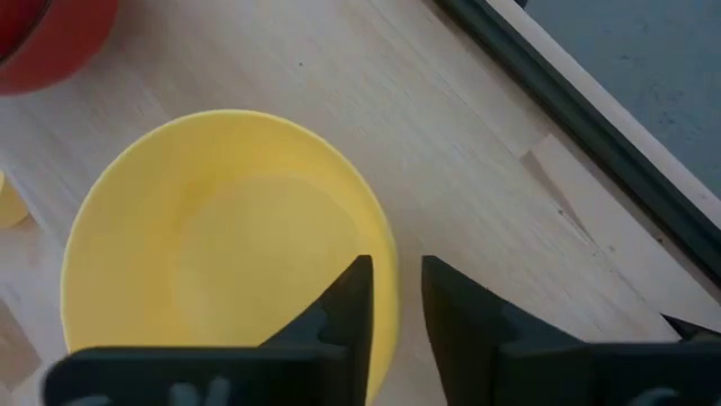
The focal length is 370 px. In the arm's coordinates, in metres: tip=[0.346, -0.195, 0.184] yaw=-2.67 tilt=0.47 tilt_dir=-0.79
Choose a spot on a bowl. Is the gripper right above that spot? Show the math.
Bowl: pixel (231, 214)
Where the gripper would land: (403, 258)
Gap right in the picture ≈ -0.075 m
Gap up in the picture ≈ 0.018 m
Picture right, in the arm's axes = (cos(yaw), sin(yaw)) = (cos(-2.67), sin(-2.67)) = (-0.891, -0.454)
Picture up, in the arm's axes = (-sin(yaw), cos(yaw)) = (0.454, -0.891)
Move = gap right * picture right + gap up * picture up = -0.075 * (-0.891, -0.454) + 0.018 * (0.454, -0.891) = (0.075, 0.018) m
Goal = tip + move = (0.346, -0.195) + (0.075, 0.018) = (0.421, -0.177) m
Distance to move = sqrt(0.075^2 + 0.018^2) = 0.077 m
Lined up (within 0.02 m)? 0.077 >= 0.02, so no
